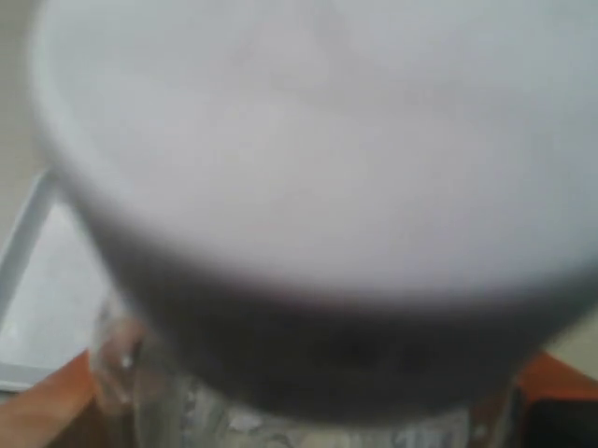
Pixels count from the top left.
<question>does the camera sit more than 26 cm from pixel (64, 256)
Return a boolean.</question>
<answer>true</answer>
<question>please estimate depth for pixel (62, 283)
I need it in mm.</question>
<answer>341</answer>
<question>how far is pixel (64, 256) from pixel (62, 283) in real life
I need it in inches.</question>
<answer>0.9</answer>
